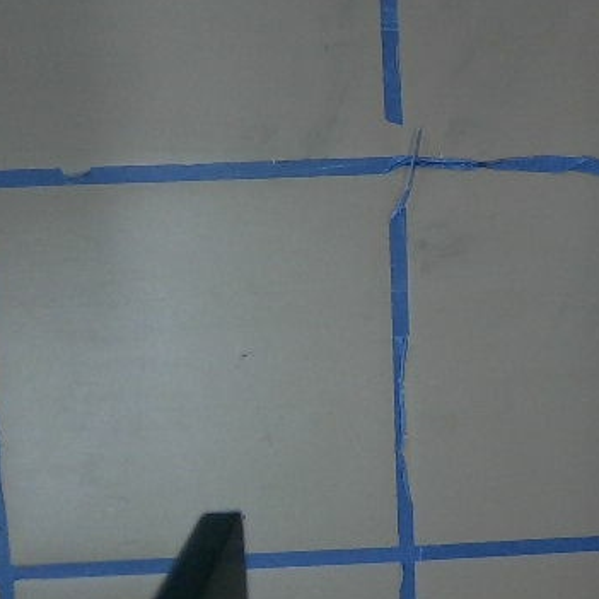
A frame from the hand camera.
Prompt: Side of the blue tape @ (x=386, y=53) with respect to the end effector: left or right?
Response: Left.

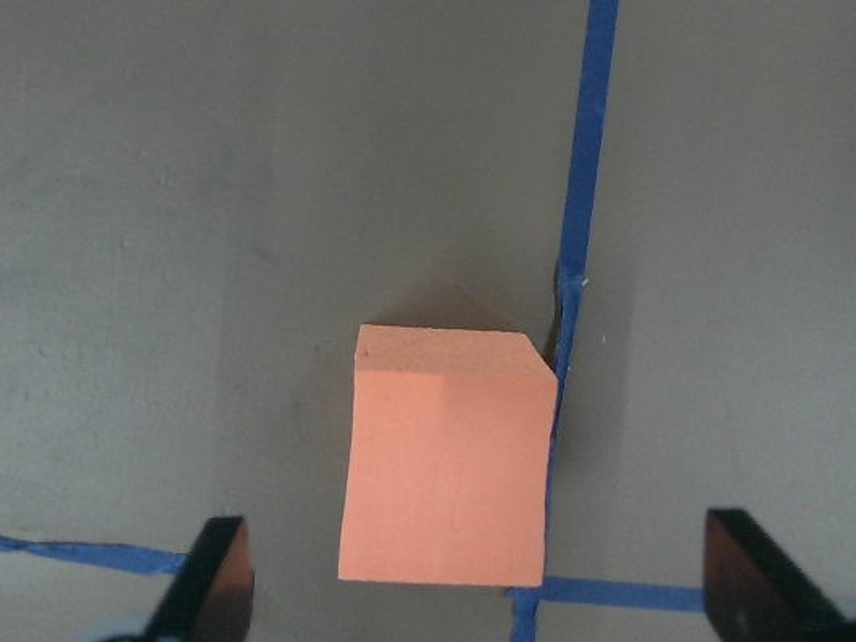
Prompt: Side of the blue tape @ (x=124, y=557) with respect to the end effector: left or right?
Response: Left.

